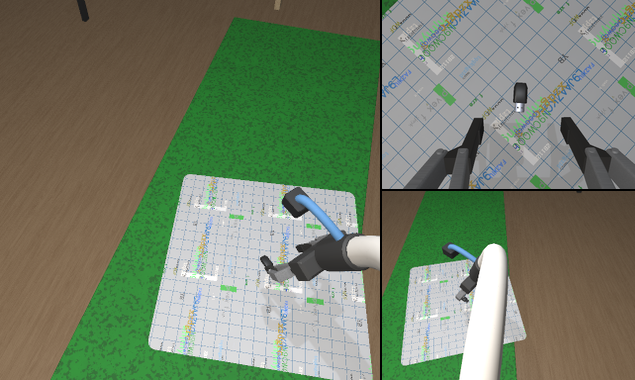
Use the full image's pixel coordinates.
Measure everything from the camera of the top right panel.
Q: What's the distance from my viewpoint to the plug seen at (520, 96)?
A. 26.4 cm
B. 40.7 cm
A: A
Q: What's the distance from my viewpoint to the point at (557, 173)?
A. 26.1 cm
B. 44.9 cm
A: A
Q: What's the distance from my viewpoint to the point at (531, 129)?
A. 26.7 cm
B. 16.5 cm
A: A
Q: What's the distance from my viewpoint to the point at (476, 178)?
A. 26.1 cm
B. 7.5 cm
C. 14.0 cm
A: A
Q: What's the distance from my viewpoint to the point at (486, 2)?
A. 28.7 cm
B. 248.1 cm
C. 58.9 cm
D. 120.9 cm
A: A
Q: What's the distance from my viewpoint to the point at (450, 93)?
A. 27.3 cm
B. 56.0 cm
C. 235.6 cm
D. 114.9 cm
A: A
